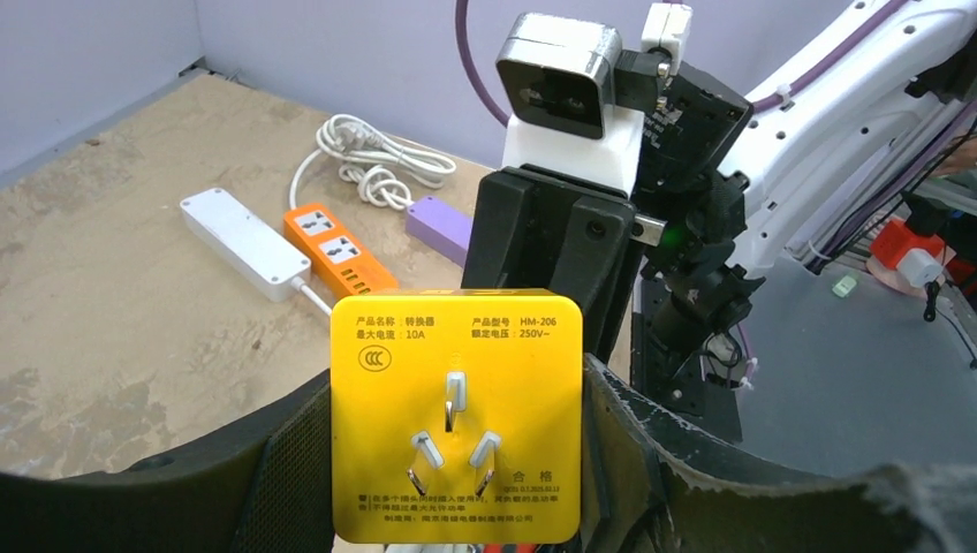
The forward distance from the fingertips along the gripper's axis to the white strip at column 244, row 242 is 29 centimeters.
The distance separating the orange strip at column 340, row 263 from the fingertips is 41 centimeters.
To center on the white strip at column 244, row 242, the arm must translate left.
